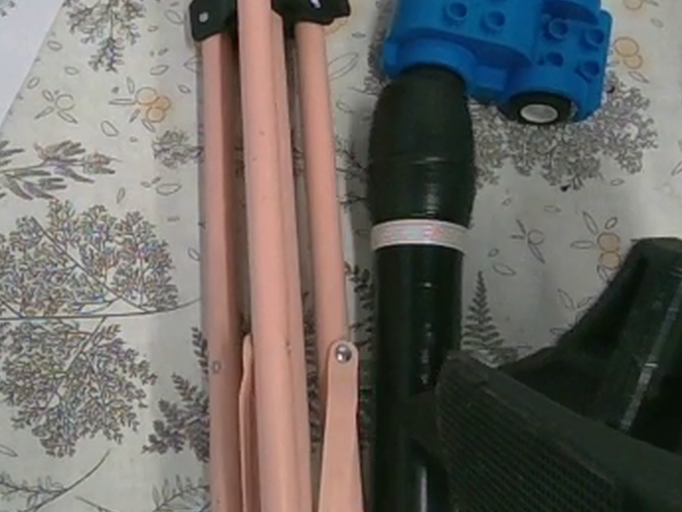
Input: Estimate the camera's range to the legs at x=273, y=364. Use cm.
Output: The legs at x=273, y=364 sits about 30.7 cm away.
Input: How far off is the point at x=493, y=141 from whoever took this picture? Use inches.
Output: The depth is 15.5 in.
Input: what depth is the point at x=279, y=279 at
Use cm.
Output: 31.6 cm, roughly.
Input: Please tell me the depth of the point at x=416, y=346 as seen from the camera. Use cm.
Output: Close to 32.7 cm.
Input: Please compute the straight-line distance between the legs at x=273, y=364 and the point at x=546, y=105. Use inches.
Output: That's roughly 6.6 in.
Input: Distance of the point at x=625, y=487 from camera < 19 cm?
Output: Yep
